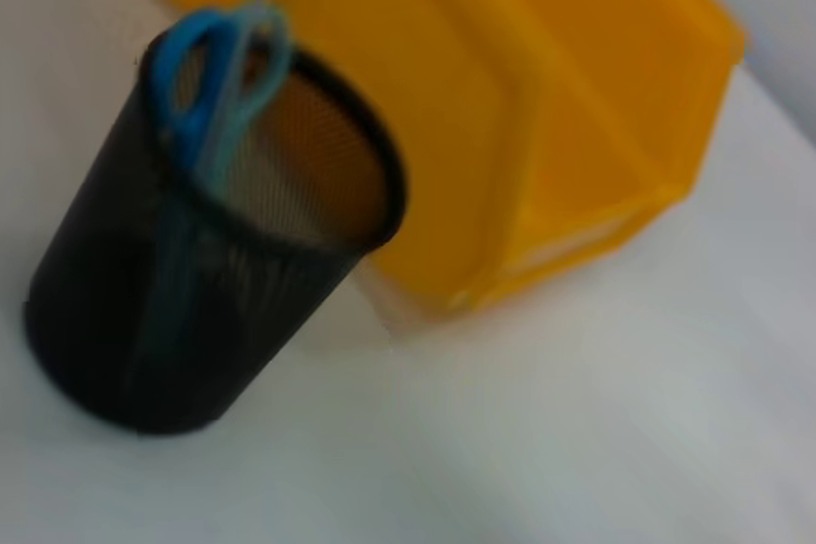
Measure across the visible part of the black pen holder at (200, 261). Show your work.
Physical span ~ 12.5 cm
Opposite edges: (127, 428), (314, 56)
Span in the image = sqrt((314 - 127)**2 + (428 - 56)**2) = 416 px
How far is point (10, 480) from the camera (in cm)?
32.6
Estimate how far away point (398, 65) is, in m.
0.400
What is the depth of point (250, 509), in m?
0.359
